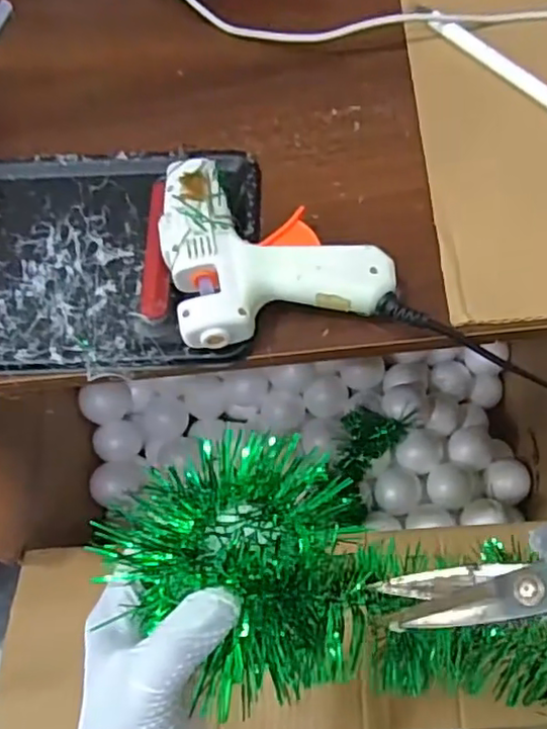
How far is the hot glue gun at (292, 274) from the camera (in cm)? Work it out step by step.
Opposite edges: (162, 256), (391, 258)
True size ≈ 12.4 cm
Size in pixels = √((391 - 162)² + (258 - 256)²) = 229 px
Focal length ≈ 640 px
Depth = focal length · true size / size in pixels = 640 · 12.4 / 229 = 34.7 cm
